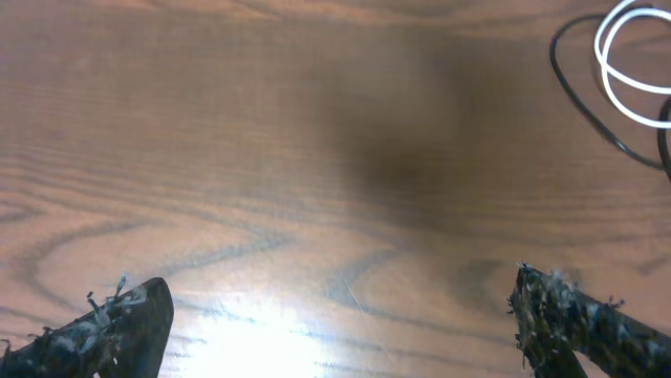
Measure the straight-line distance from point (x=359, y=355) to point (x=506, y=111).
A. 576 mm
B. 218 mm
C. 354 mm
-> B
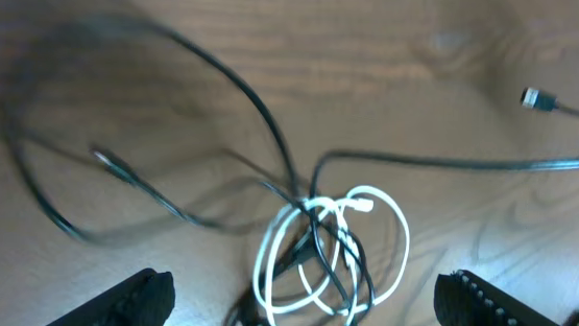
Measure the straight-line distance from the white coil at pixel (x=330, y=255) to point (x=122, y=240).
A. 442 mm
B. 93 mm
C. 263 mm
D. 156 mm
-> D
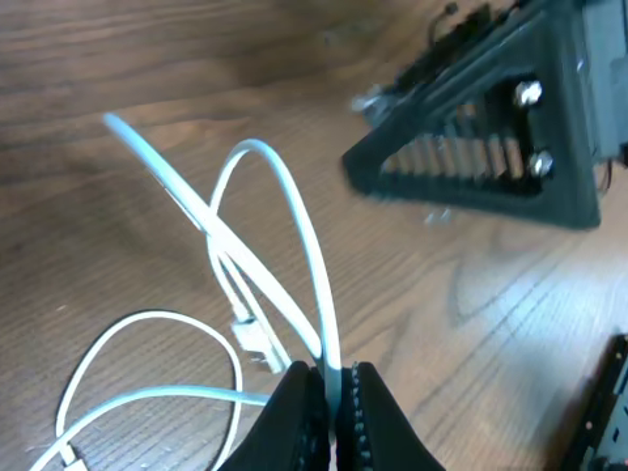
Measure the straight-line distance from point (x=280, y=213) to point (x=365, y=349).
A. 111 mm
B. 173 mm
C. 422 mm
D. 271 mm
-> A
